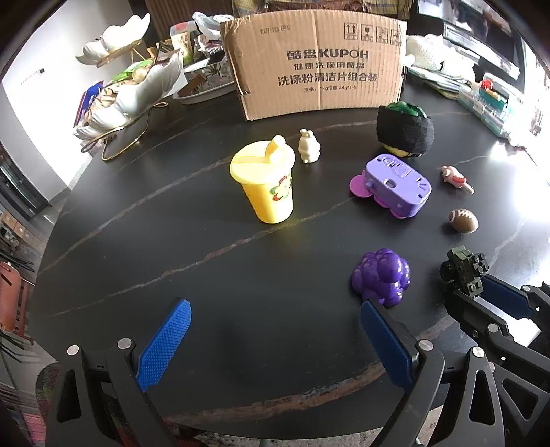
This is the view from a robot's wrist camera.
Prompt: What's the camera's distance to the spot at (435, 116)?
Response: Roughly 227 mm.

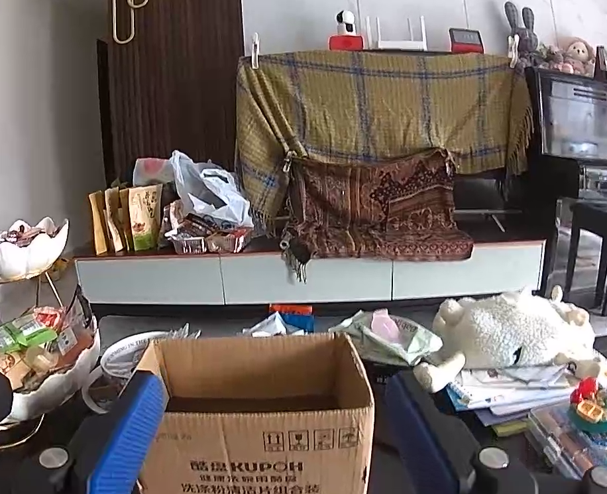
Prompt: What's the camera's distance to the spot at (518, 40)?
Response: Roughly 1467 mm.

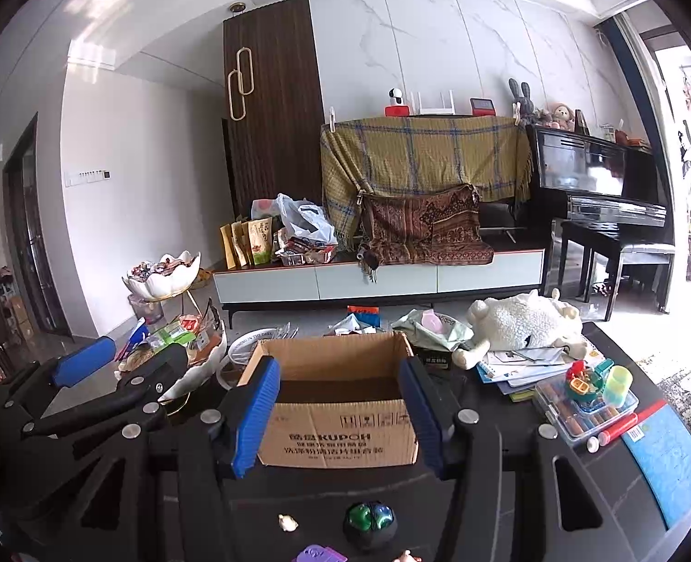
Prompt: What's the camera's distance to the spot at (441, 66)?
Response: Roughly 1360 mm.

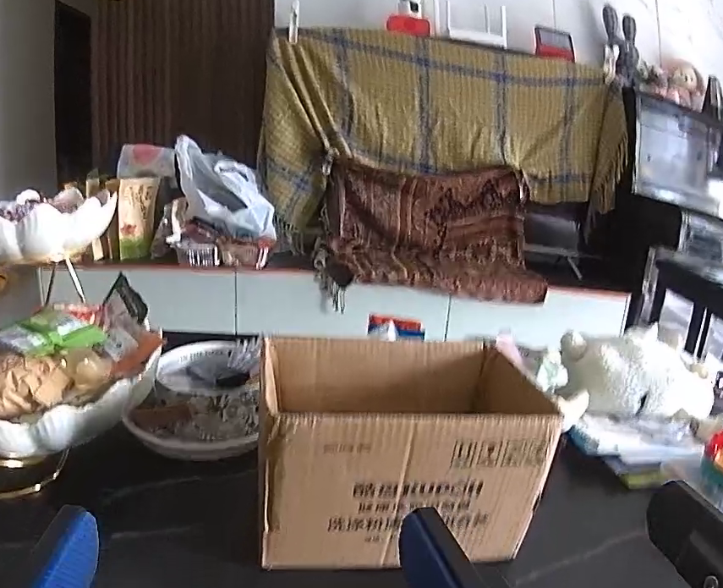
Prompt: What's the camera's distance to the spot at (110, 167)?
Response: Roughly 1756 mm.

